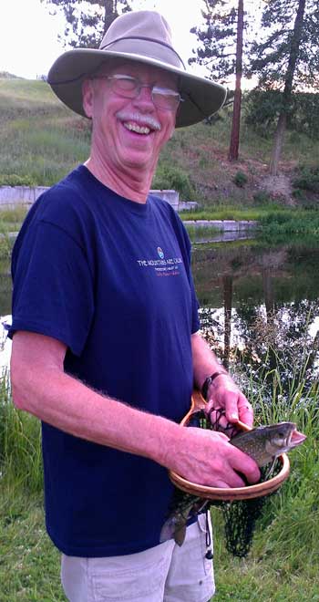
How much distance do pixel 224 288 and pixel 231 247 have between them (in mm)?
6186

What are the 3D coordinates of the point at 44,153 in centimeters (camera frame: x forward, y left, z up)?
(2092, 441, 563)

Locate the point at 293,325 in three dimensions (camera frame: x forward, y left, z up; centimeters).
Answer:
(817, -201, -36)

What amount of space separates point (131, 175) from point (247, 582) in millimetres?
2294

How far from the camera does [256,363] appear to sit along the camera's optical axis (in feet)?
21.3

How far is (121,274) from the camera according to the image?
1595 mm

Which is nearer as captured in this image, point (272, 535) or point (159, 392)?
point (159, 392)

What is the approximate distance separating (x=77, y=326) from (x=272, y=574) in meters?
2.28

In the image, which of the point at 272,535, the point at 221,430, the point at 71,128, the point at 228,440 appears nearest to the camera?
the point at 228,440

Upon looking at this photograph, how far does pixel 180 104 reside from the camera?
2232 millimetres

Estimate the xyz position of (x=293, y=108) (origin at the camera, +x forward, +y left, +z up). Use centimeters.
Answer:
(2850, -696, 1000)

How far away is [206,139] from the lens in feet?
96.8

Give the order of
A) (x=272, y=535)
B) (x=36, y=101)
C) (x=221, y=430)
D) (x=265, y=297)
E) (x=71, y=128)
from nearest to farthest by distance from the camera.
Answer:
(x=221, y=430) → (x=272, y=535) → (x=265, y=297) → (x=71, y=128) → (x=36, y=101)

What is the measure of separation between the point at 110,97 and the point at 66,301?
2.46 ft

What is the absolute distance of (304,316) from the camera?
8.94 metres

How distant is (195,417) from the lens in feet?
6.33

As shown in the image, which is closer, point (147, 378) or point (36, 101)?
point (147, 378)

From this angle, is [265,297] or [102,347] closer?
[102,347]

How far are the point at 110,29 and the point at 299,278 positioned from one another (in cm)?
1138

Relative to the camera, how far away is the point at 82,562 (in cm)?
164

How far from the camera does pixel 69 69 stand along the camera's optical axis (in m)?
1.86

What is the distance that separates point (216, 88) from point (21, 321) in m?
1.29

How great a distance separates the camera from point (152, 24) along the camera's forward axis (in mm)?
1858
